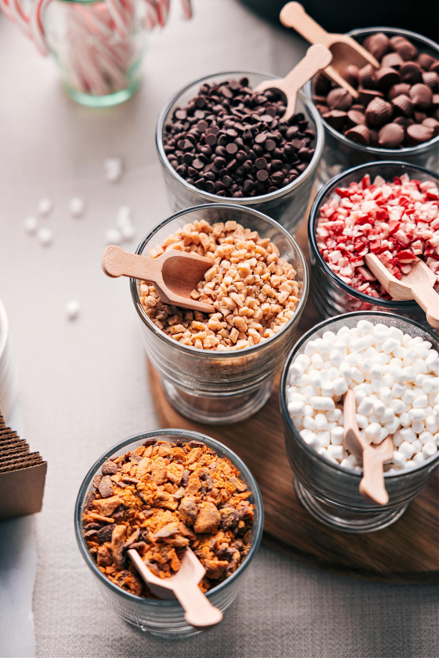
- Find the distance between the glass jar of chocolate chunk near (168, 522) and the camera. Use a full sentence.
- From where the picture was taken, the glass jar of chocolate chunk near (168, 522) is about 41.3 cm away.
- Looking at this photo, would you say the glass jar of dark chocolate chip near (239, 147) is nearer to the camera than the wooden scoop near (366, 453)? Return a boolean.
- false
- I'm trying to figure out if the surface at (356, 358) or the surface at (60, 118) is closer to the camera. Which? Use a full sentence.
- The nearer to the camera, of the surface at (356, 358) and the surface at (60, 118), is the surface at (356, 358).
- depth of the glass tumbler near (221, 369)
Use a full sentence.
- The glass tumbler near (221, 369) is at a depth of 45.2 cm.
